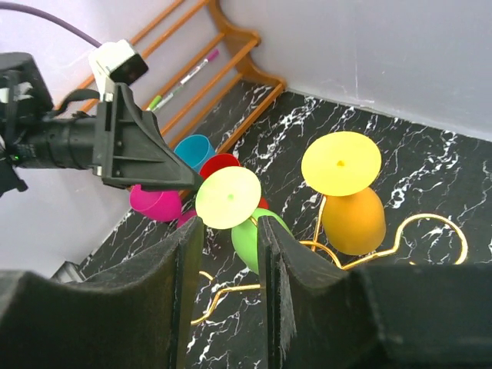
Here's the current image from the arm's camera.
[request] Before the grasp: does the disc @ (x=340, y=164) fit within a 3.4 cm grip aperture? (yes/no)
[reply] No
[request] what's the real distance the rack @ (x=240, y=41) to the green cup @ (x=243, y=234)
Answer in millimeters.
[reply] 606 mm
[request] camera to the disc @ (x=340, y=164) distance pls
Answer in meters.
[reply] 0.297 m
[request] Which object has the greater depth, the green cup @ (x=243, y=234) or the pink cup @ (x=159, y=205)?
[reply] The pink cup
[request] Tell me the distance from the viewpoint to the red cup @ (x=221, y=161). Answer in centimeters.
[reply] 56.7 cm
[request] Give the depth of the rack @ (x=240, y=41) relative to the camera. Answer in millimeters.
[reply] 784 mm
